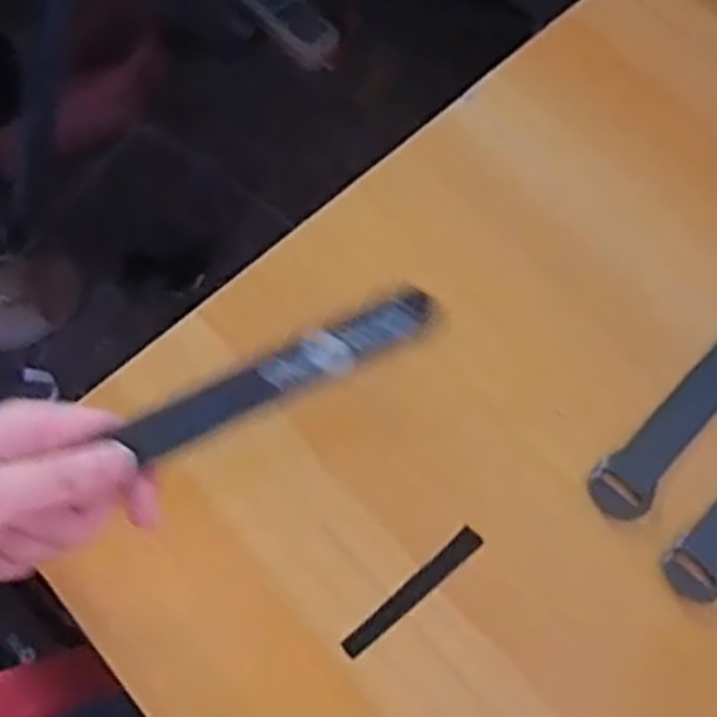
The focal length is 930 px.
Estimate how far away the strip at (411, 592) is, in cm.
37.9
